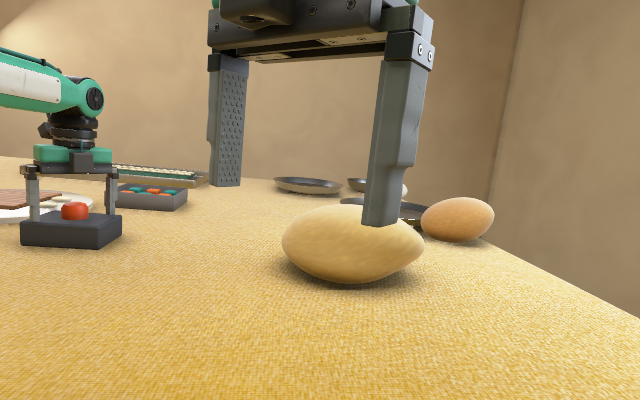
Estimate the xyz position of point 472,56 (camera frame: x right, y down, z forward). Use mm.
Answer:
(1171, -1102, 2728)

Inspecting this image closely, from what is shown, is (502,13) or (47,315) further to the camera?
(502,13)

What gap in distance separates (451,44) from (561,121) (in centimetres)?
97.1

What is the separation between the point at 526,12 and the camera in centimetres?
266.9

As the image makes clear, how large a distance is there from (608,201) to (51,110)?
2.382 m

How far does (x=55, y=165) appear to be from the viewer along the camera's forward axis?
60.9 cm

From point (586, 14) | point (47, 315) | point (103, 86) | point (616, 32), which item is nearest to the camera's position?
point (47, 315)

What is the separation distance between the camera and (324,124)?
2685 mm

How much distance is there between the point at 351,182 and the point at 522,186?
5.038 ft

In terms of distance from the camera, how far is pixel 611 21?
1.966 metres

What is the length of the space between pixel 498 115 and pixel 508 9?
2.574 ft

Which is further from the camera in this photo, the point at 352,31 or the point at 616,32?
the point at 616,32

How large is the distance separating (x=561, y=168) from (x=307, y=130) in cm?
170.1

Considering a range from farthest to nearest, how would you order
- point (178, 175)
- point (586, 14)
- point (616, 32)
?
point (586, 14)
point (616, 32)
point (178, 175)

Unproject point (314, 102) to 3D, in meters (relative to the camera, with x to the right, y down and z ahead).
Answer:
(-0.041, -0.727, 2.648)

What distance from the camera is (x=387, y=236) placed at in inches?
22.64

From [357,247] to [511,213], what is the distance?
8.185 feet

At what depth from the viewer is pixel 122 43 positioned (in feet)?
7.959

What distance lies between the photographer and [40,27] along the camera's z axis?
92.58 inches

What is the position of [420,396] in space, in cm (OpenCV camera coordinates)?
(9.8, 19.1, 34.6)

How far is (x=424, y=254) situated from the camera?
0.823 m

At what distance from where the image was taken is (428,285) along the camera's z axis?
0.635 metres

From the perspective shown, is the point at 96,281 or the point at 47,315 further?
the point at 96,281
